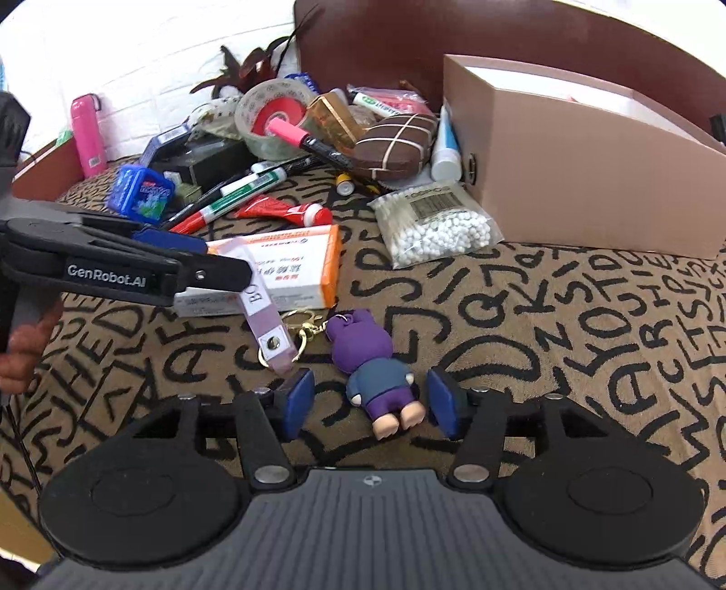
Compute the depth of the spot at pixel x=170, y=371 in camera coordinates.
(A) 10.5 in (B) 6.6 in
(B) 6.6 in
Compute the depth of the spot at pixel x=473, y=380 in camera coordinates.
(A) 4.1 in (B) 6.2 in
(B) 6.2 in
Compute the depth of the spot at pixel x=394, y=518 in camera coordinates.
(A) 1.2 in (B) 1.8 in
(B) 1.8 in
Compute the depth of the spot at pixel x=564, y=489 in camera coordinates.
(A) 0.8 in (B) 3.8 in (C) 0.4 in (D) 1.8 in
(D) 1.8 in
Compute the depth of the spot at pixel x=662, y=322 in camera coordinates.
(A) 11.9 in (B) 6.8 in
(B) 6.8 in
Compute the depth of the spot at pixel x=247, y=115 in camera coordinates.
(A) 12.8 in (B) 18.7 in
(A) 12.8 in
